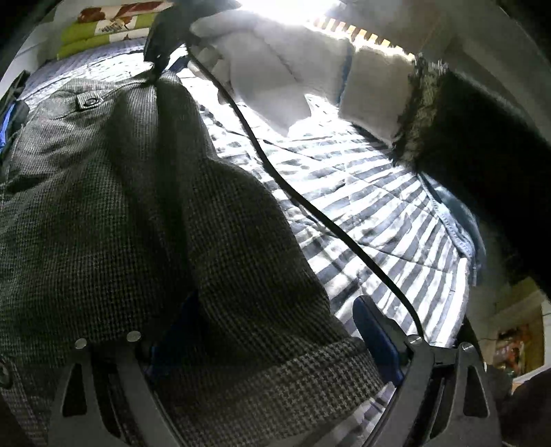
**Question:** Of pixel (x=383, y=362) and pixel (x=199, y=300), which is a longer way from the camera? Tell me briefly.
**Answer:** Looking at pixel (x=383, y=362) and pixel (x=199, y=300), the one further back is pixel (x=199, y=300).

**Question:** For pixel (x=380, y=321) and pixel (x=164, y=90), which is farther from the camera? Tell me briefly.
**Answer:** Looking at pixel (x=380, y=321) and pixel (x=164, y=90), the one further back is pixel (x=164, y=90).

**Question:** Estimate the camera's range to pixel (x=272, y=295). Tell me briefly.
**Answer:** From the viewpoint of this photo, pixel (x=272, y=295) is 10 cm away.

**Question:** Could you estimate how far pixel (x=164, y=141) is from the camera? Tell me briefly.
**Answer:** Seen from the camera, pixel (x=164, y=141) lies at a depth of 13 cm.

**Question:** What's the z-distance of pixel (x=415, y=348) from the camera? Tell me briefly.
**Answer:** The distance from the camera to pixel (x=415, y=348) is 6 cm.

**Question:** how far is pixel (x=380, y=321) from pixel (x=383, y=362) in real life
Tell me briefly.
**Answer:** Between pixel (x=383, y=362) and pixel (x=380, y=321), the distance is 2 cm.

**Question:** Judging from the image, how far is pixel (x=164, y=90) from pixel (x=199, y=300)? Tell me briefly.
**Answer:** distance from pixel (x=164, y=90) to pixel (x=199, y=300) is roughly 17 cm

